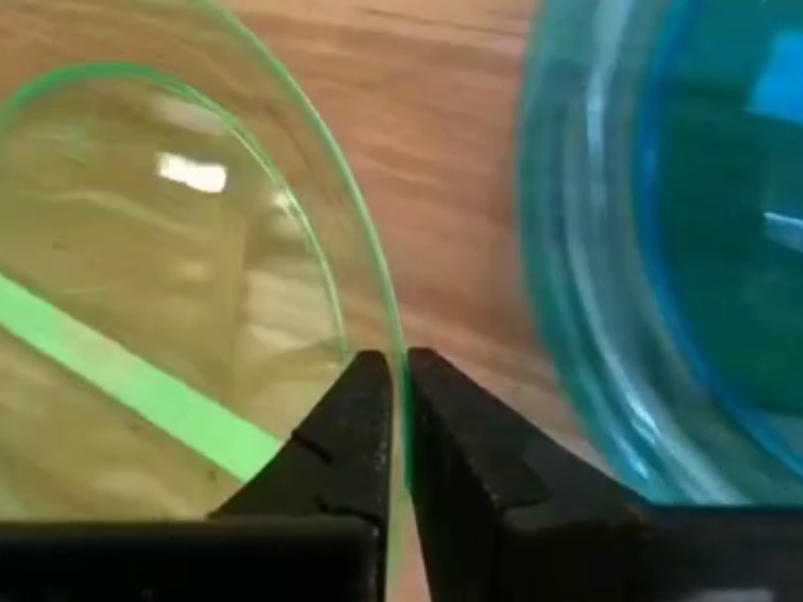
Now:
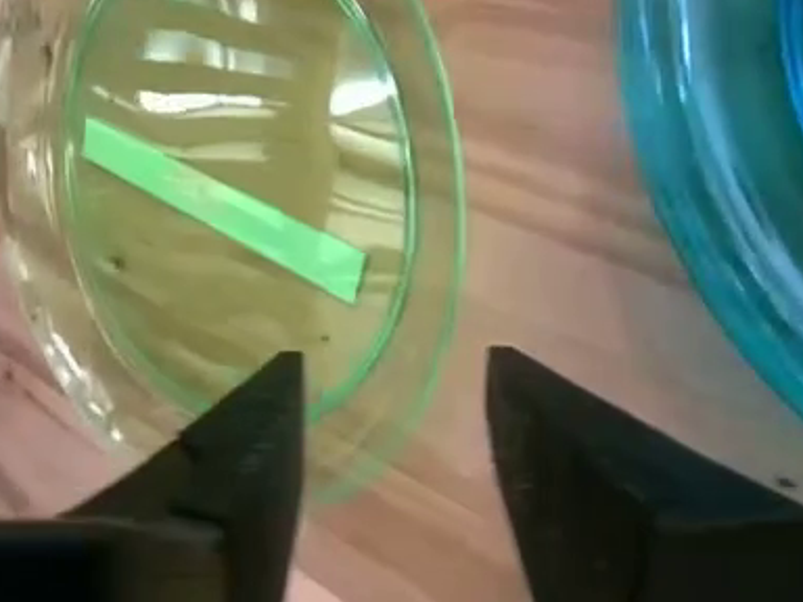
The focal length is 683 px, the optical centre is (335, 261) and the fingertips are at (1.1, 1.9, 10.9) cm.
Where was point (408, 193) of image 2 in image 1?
[341, 359]
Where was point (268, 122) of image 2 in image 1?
[174, 279]
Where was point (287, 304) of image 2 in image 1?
[177, 469]
